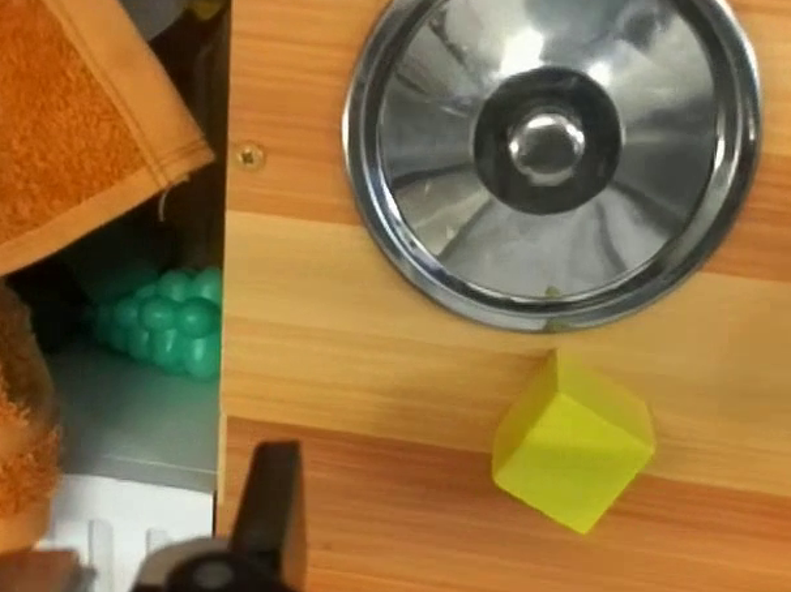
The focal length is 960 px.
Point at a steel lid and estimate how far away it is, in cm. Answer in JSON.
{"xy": [636, 48], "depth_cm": 22.4}
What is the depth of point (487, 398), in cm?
26.5
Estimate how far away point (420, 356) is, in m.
0.263
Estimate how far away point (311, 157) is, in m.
0.246
